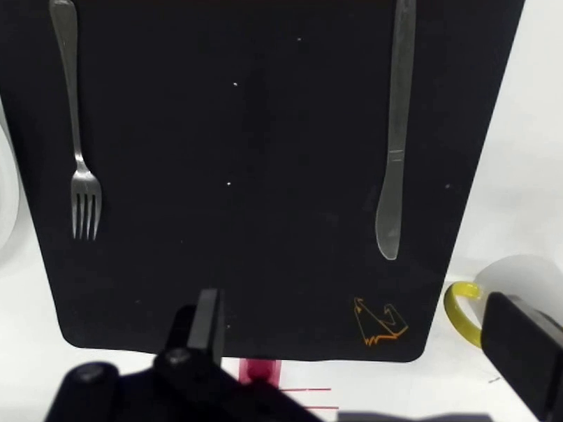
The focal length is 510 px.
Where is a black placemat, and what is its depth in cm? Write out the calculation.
Location: (237, 137)
Edge pixels: (22, 180), (473, 180)
Span in pixels = 473 - 22 = 451 px
Actual span: about 36.8 cm
Depth = focal length * actual span / span in pixels = 510 * 36.8 / 451 = 41.6 cm
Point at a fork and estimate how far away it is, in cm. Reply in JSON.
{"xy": [76, 131], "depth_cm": 39.6}
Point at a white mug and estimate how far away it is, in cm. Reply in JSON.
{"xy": [523, 284], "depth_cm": 43.2}
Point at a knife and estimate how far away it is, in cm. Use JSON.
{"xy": [397, 137], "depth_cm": 39.4}
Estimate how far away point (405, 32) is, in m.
0.35
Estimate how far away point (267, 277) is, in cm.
47.0
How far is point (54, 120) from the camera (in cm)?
39.4
